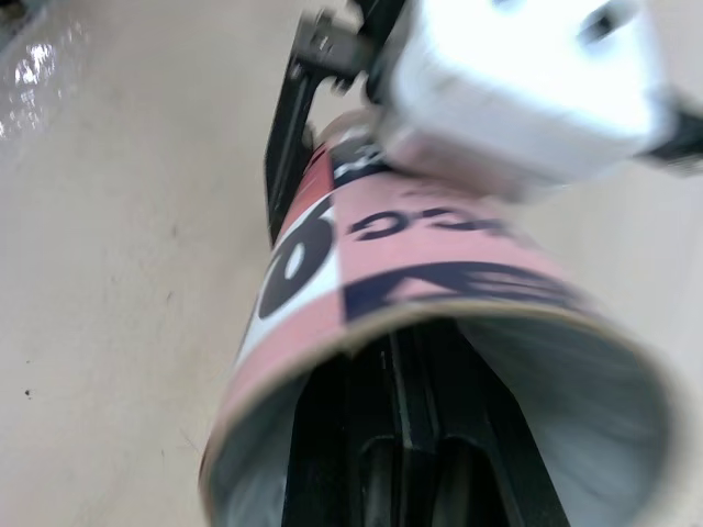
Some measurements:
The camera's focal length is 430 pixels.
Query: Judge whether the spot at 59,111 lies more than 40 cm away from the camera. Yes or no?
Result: No.
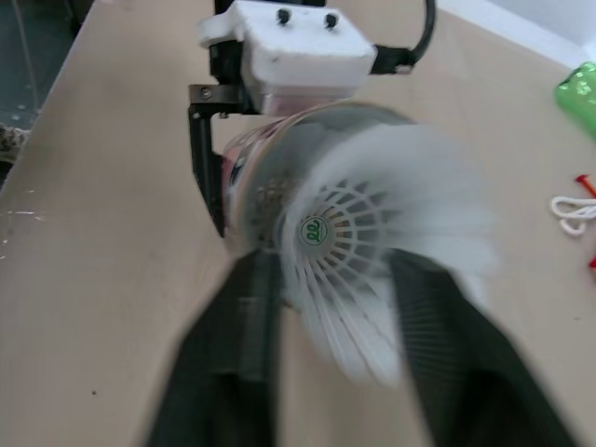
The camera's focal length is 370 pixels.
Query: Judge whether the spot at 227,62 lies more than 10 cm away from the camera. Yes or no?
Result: Yes.
